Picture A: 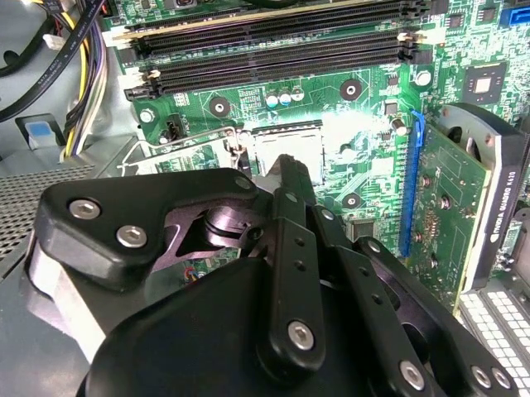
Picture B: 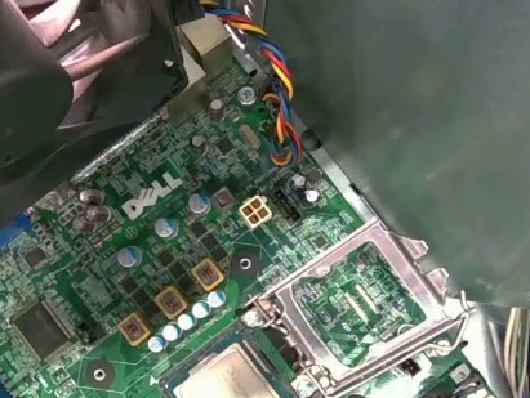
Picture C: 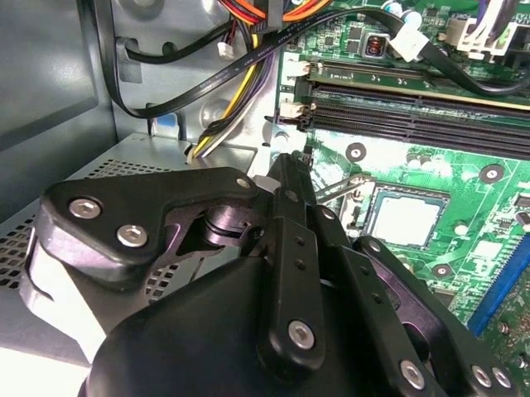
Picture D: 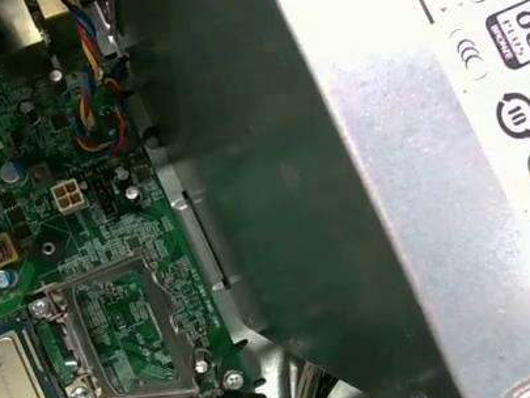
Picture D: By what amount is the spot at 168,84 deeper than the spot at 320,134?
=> 3.2 in
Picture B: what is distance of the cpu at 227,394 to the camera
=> 7.7 in
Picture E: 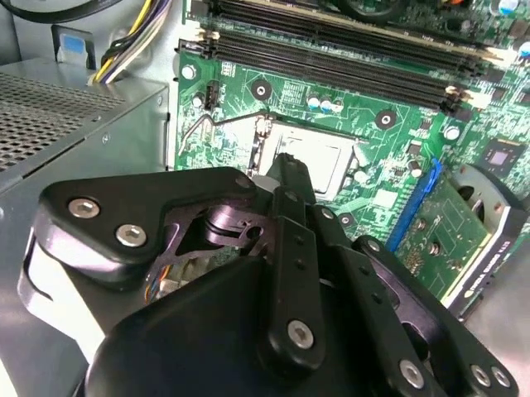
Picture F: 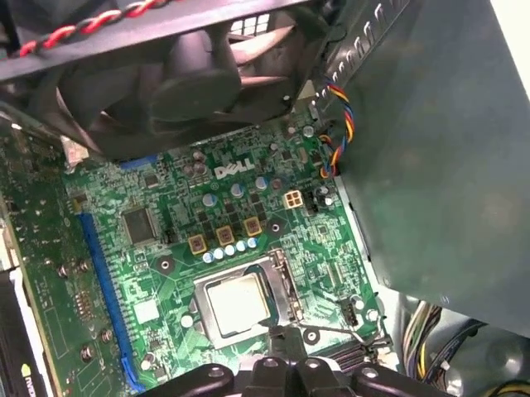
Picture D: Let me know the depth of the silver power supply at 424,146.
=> 2.9 in
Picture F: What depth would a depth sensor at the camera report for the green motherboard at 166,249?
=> 8.3 in
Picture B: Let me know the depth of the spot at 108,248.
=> 8.2 in
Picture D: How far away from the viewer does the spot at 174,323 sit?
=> 7.8 in
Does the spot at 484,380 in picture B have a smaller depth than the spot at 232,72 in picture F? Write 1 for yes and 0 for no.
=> 0
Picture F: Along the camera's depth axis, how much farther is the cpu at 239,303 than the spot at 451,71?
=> 3.8 in
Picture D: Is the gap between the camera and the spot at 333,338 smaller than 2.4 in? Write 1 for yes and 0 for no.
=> 0
